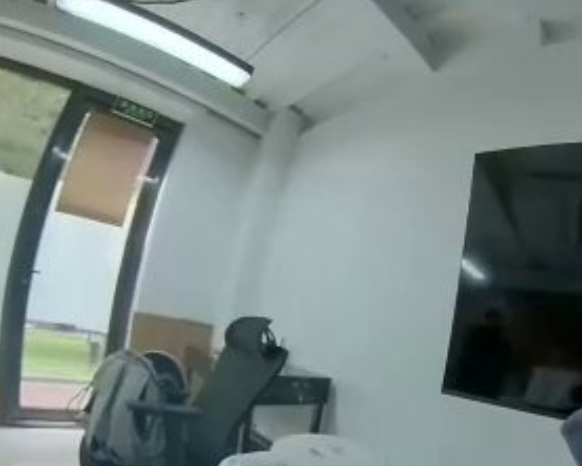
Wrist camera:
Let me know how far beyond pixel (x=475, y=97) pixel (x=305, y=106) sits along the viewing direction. 4.2 feet
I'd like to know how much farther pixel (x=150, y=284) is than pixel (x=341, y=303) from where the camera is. 2.4 feet
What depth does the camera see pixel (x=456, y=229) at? 4.2 feet
